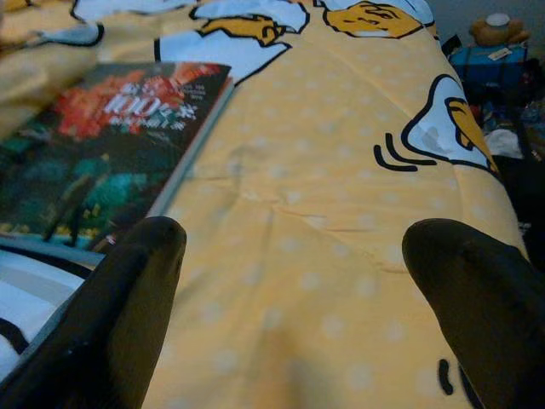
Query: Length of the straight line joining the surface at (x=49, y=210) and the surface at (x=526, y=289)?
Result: Approximately 9.2 inches
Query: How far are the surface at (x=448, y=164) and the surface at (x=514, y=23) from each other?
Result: Approximately 39.8 inches
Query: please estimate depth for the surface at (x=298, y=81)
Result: Approximately 12.7 inches
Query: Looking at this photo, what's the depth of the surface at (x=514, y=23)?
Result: Approximately 37.9 inches
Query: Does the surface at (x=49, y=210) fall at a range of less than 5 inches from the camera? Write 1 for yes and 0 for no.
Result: 0
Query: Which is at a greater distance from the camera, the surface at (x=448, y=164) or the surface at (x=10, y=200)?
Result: The surface at (x=448, y=164)
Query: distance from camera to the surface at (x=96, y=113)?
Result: Approximately 10.9 inches
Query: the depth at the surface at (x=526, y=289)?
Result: Approximately 2.5 inches
